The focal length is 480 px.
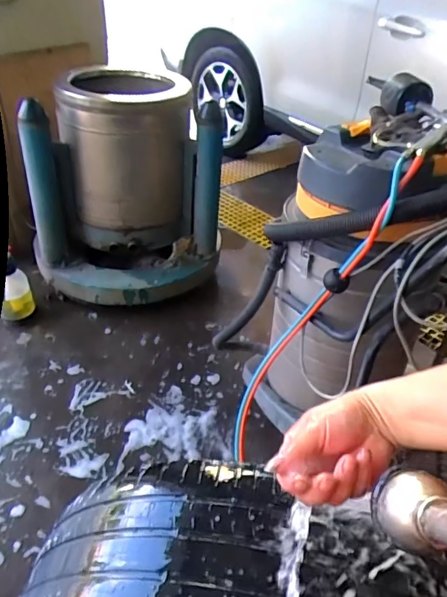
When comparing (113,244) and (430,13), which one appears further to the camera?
(430,13)

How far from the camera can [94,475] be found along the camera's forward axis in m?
1.427

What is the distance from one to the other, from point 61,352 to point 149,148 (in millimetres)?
819

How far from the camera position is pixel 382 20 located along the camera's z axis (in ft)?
7.455

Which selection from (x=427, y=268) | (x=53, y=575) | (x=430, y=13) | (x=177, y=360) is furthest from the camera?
(x=430, y=13)

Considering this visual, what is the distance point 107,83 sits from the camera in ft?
6.019

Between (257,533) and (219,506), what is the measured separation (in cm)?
5.6

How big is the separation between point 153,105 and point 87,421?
3.528 feet

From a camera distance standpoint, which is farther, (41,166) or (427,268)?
(41,166)

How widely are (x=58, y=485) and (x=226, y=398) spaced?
0.597 m

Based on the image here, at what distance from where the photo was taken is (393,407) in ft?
1.393

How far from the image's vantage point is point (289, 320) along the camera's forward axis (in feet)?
4.270

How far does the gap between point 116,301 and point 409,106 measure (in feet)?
4.025

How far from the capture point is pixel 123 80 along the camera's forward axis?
1856 millimetres

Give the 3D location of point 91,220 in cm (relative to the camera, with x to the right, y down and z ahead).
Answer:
(-50.6, -30.0, 183.4)

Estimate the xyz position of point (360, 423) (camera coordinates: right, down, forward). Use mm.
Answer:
(124, 113, 432)

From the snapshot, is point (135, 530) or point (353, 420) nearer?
point (353, 420)

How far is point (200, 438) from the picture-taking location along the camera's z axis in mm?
1530

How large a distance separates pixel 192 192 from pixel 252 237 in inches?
26.70

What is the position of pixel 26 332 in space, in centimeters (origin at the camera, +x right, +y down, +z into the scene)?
(-79.3, 13.7, 191.7)

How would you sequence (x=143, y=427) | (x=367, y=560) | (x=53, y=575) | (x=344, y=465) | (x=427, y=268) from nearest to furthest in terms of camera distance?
(x=344, y=465)
(x=367, y=560)
(x=53, y=575)
(x=427, y=268)
(x=143, y=427)

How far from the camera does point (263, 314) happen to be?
1.903 m

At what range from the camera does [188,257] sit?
2.090 meters
